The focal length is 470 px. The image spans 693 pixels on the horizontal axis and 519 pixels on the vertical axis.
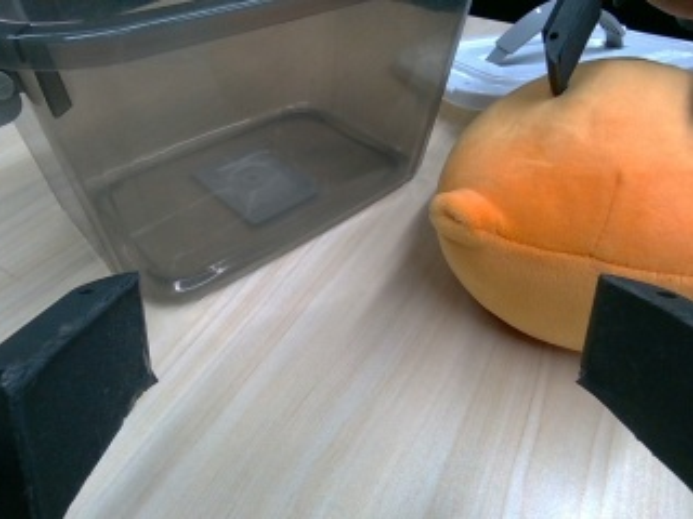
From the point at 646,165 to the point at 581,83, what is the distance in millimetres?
48

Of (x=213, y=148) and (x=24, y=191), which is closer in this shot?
(x=213, y=148)

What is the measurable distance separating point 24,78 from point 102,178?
3.8 cm

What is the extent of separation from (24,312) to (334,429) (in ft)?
0.503

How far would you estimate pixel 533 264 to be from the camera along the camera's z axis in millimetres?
163

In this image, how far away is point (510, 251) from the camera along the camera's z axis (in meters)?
0.166

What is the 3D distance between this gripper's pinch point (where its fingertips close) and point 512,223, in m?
0.076

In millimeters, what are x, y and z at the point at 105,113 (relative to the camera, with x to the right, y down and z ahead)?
(-75, -45, 141)

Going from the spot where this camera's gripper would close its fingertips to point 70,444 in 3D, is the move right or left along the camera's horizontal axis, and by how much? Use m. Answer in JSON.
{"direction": "left", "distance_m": 0.044}

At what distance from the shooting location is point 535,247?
162 mm

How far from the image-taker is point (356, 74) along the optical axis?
0.205 metres

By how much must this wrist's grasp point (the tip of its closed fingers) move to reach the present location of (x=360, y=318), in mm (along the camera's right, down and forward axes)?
(2, 20, 105)

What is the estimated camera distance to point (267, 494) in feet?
0.528

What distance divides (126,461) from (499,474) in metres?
0.134

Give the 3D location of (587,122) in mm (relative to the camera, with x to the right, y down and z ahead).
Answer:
(83, -47, 165)

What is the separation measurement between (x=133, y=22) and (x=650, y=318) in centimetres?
13.6

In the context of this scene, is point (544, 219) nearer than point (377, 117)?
Yes

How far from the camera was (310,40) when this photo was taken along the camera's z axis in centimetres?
17.5

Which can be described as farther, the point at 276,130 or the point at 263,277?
the point at 263,277

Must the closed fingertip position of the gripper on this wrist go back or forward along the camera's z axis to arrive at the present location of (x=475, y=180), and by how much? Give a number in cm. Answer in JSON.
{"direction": "forward", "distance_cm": 6.4}

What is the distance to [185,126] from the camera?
0.162m

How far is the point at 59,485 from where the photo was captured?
0.064 m

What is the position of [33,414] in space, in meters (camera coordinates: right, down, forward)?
(-0.041, 0.020, 0.059)

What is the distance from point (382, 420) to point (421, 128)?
165 mm

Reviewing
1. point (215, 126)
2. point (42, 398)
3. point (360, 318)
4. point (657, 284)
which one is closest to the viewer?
point (42, 398)

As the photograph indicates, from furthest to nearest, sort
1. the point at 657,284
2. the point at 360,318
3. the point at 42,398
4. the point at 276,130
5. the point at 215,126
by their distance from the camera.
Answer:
the point at 360,318 → the point at 276,130 → the point at 215,126 → the point at 657,284 → the point at 42,398

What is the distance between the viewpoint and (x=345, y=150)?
23.1 cm
